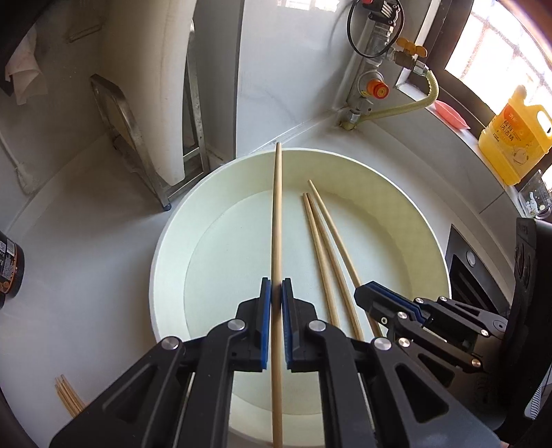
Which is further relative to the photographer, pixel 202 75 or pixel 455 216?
pixel 455 216

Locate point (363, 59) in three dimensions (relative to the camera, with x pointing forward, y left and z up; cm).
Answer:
(27.6, -15.9, 30.3)

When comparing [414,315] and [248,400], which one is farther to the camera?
[248,400]

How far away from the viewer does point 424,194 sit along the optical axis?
0.355 metres

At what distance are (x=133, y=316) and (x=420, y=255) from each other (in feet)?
1.134

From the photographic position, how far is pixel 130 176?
0.905 feet

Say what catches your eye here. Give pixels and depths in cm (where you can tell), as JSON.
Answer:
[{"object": "white board", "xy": [138, 103], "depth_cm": 12.6}, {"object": "wooden chopstick", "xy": [277, 214], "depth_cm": 14.7}, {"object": "yellow jug", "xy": [515, 138]}, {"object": "cream round basin", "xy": [165, 248], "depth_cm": 15.5}, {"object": "dark hob", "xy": [470, 276]}]

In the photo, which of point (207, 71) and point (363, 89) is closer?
point (207, 71)

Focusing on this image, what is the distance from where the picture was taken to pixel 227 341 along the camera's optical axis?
0.219ft

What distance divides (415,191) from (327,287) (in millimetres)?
297

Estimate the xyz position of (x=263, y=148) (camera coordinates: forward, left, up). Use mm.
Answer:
(280, 18, 104)

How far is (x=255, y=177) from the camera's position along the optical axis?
0.233m

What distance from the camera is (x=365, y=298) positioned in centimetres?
14.6

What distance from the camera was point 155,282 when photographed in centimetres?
13.5

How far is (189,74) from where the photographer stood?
146 mm

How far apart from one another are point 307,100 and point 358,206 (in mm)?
178

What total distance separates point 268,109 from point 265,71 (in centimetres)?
5.6

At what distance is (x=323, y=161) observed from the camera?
23.8 centimetres
